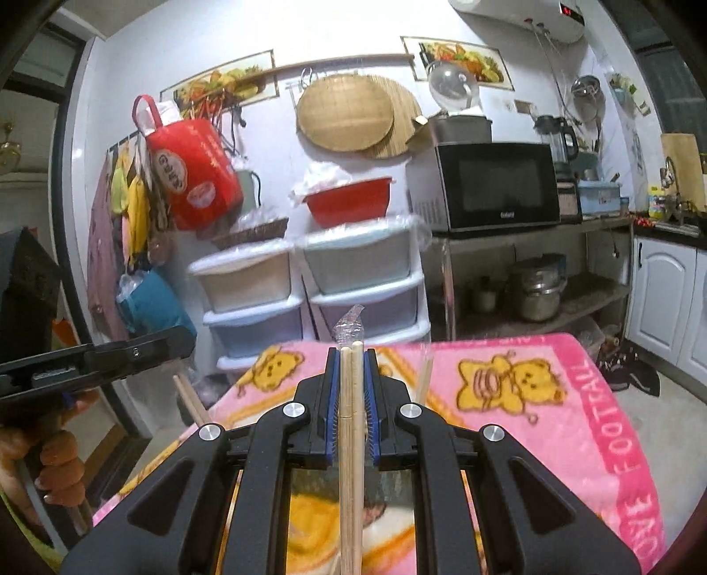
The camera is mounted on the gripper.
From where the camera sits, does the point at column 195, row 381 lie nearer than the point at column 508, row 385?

no

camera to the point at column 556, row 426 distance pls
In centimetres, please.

Somewhere near 28.4 centimeters.

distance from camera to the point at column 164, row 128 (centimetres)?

60.8 centimeters from the camera.

